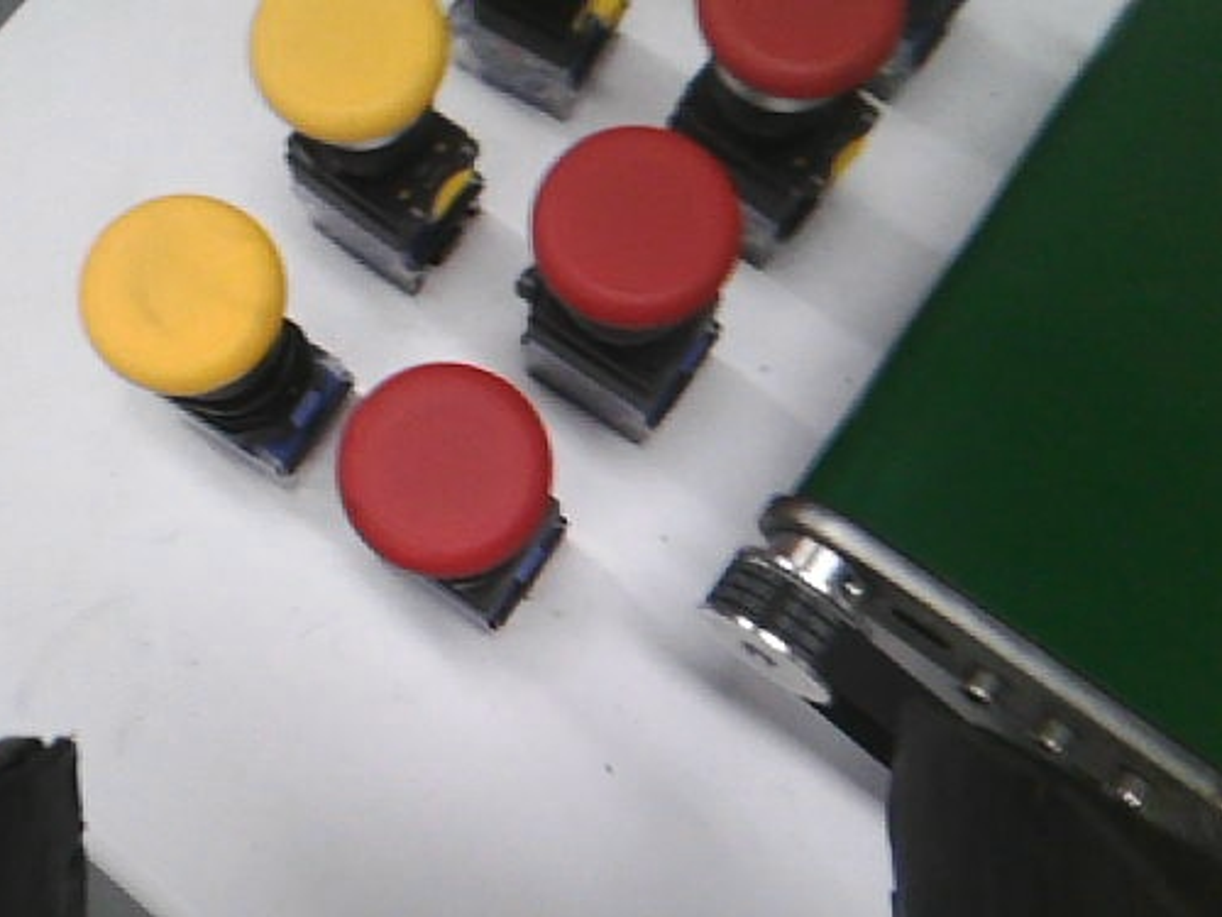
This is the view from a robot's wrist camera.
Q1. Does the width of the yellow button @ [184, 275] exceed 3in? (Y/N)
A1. N.

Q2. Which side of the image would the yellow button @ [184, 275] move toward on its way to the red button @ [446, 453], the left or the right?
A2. right

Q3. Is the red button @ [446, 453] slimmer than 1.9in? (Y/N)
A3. Y.

